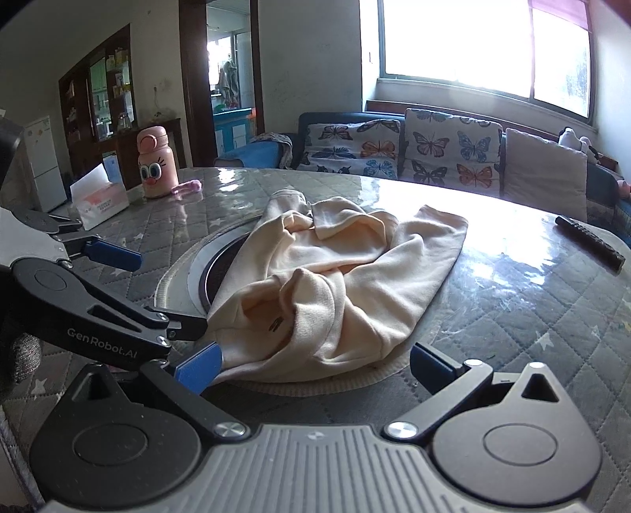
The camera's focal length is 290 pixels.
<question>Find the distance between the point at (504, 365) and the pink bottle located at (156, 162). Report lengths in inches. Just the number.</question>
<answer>25.4</answer>
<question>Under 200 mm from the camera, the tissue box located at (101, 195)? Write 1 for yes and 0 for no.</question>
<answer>0</answer>
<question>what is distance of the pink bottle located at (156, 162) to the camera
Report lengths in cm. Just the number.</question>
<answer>50.4</answer>
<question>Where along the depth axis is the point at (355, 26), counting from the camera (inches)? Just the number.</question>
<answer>56.4</answer>
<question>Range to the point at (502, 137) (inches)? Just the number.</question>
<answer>52.6</answer>
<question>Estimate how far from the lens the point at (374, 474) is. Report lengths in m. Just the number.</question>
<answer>0.043</answer>
